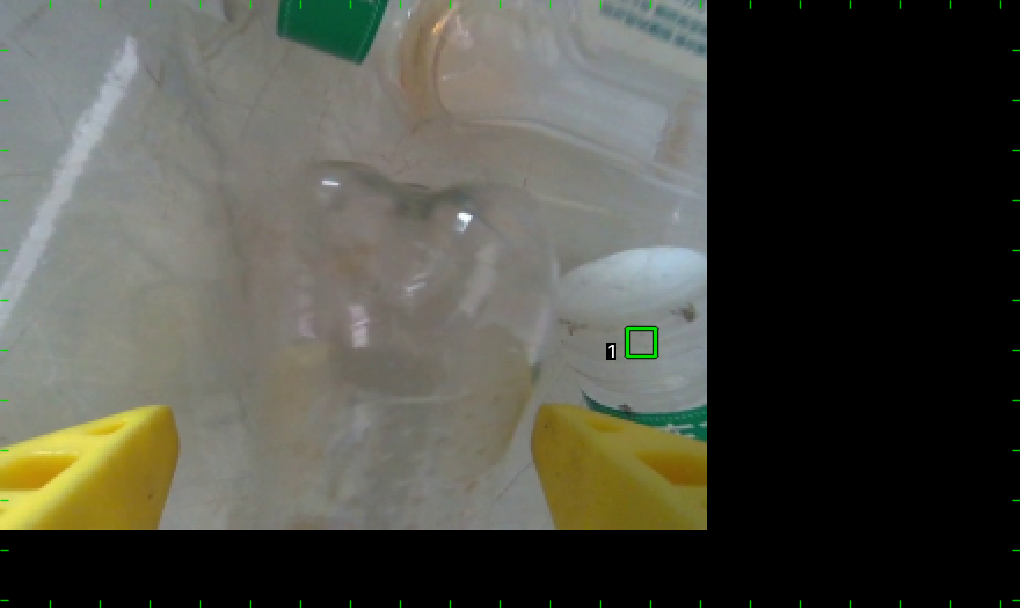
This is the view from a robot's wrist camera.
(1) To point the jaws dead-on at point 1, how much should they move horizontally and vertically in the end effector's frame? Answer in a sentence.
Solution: You'd go 2.6 inches to the right and 0.5 inches up.
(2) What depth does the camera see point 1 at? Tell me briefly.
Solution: Depth: 3.9 inches.
